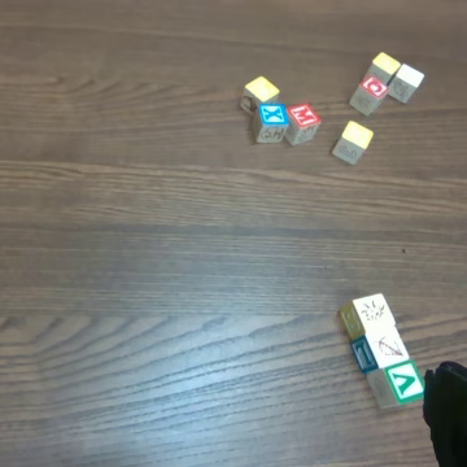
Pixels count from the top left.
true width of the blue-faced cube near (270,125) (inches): 1.5
